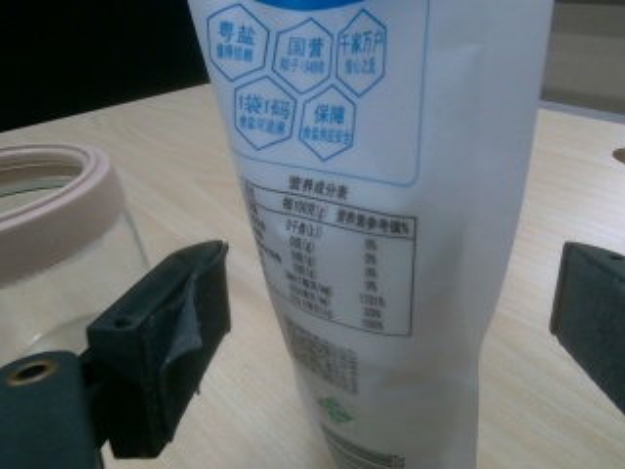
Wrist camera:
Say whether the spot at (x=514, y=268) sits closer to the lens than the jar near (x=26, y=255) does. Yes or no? no
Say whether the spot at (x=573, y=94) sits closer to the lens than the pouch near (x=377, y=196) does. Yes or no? no
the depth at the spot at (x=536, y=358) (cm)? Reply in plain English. The estimated depth of the spot at (x=536, y=358) from the camera is 18.0 centimetres.
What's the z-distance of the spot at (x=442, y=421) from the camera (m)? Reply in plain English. From where the picture was taken, the spot at (x=442, y=421) is about 0.098 metres away.
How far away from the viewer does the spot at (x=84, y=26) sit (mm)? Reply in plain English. The distance between the lens and the spot at (x=84, y=26) is 664 millimetres.
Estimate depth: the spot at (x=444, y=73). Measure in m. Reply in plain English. The distance between the lens and the spot at (x=444, y=73) is 0.062 metres.
